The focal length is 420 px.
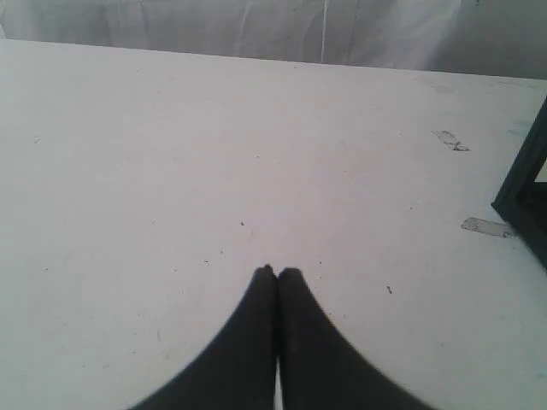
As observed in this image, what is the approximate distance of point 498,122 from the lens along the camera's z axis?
0.56 m

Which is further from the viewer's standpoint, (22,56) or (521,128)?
(22,56)

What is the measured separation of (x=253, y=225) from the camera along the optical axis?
35.8 cm

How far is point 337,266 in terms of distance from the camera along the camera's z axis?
0.33m

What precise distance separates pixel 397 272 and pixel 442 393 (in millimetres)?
95

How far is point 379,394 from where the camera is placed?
2.45 inches

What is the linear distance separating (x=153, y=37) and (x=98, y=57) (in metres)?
0.12

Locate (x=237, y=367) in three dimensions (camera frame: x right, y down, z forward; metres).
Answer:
(-0.006, 0.030, 0.070)

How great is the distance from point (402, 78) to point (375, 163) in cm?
27.2

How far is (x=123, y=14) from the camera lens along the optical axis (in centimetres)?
72.9

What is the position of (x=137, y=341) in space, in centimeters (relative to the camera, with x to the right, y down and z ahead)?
(-8.3, 9.6, 26.1)

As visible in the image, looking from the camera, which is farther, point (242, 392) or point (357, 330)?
point (357, 330)

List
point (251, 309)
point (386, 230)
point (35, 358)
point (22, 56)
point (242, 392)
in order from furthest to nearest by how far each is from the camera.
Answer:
point (22, 56) → point (386, 230) → point (35, 358) → point (251, 309) → point (242, 392)

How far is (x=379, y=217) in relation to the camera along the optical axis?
1.257ft

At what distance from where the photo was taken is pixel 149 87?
1.934ft

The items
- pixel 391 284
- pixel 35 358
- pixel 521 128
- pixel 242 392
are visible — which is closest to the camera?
pixel 242 392

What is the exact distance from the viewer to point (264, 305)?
3.65 inches

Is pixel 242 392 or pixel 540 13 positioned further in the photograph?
pixel 540 13

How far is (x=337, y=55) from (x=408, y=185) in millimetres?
398

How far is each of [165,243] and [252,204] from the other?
0.09m

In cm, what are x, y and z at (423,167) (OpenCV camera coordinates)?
(16.5, -2.0, 45.9)

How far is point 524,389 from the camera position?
255 mm

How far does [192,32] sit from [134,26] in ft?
0.33
